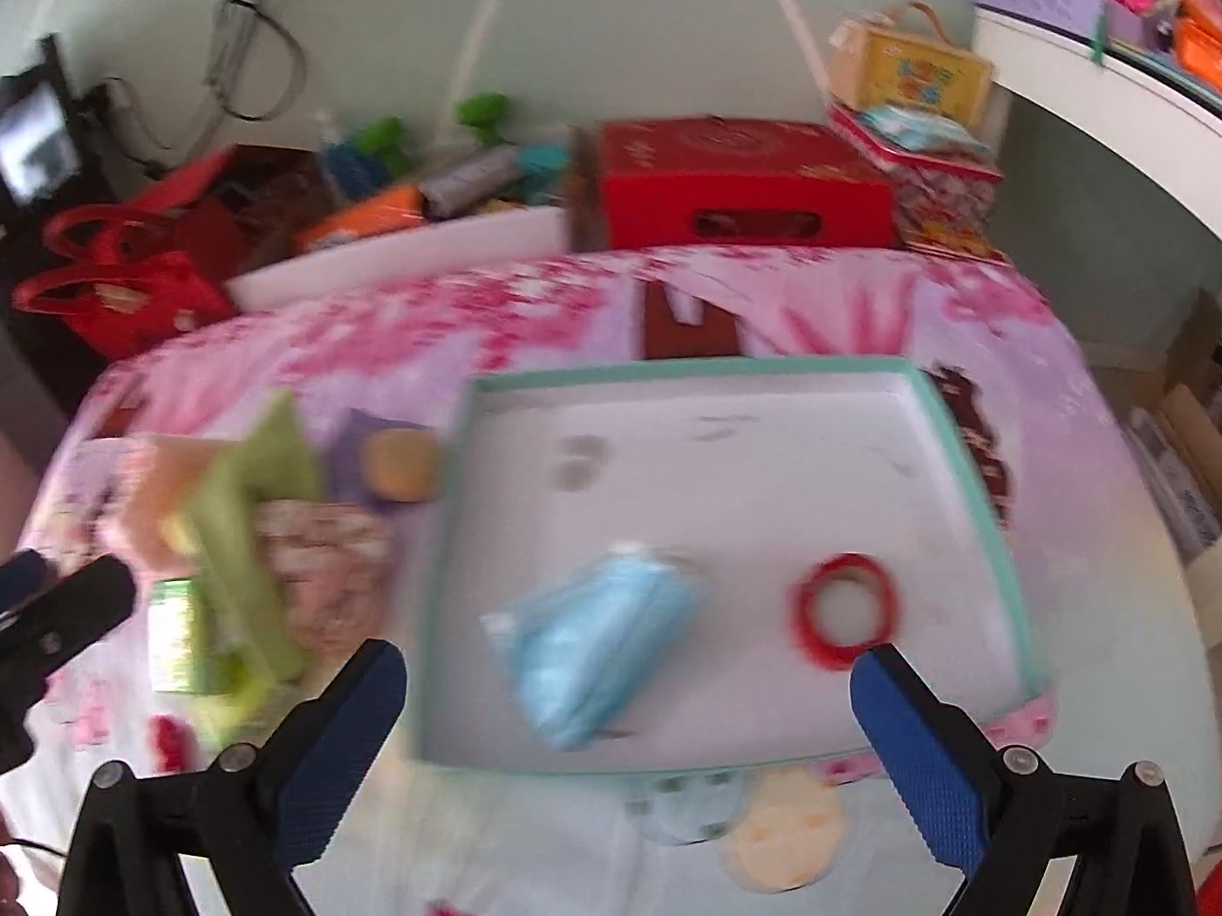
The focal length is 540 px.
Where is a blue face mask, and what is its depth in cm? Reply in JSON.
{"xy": [582, 645], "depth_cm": 21.1}
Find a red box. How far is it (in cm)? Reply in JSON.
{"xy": [703, 176], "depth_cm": 48.1}
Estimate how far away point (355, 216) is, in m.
0.47
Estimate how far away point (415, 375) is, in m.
0.38
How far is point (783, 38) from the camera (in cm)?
52.4
